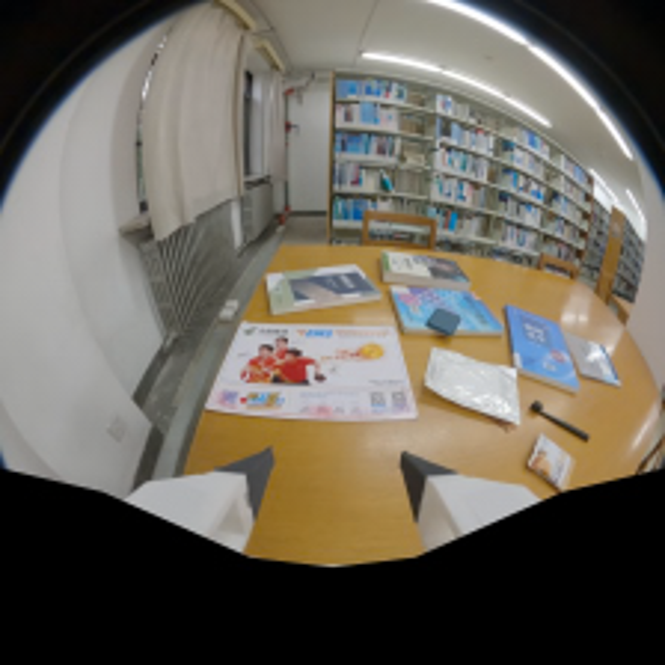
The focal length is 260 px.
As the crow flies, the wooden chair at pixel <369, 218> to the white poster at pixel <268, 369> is 38 inches.
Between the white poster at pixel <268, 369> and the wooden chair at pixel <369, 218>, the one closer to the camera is the white poster.
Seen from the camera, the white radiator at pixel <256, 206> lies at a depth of 115 inches.
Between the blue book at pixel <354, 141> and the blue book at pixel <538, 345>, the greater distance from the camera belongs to the blue book at pixel <354, 141>.
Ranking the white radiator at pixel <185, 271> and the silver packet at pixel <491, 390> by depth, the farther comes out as the white radiator.
